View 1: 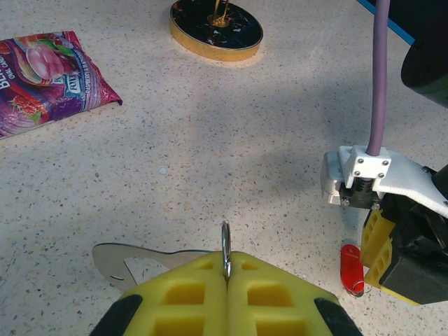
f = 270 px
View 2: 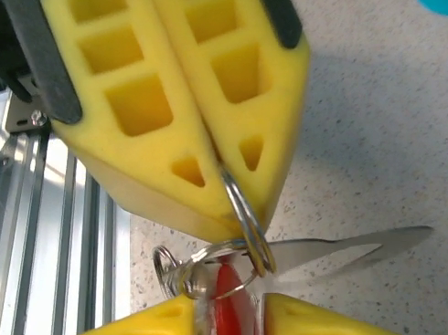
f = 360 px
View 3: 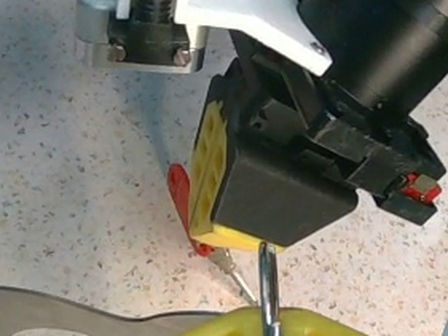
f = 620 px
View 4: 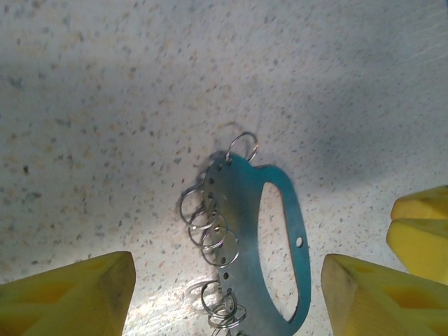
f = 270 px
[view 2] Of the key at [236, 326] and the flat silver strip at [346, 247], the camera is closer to the key.
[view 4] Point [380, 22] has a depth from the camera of 11.7 inches.
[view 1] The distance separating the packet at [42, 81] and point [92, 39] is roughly 5.3 inches.
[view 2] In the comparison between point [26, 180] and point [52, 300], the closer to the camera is point [52, 300].
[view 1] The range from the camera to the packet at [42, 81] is 10.9 inches.
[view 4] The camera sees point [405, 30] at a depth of 13.0 inches.
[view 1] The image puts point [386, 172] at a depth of 7.3 inches.
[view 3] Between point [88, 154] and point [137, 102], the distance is 1.8 inches.
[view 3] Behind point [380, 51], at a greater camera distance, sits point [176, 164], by 4.6 inches.
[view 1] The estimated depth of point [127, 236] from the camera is 9.5 inches.
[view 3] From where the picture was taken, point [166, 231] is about 11.8 inches away.
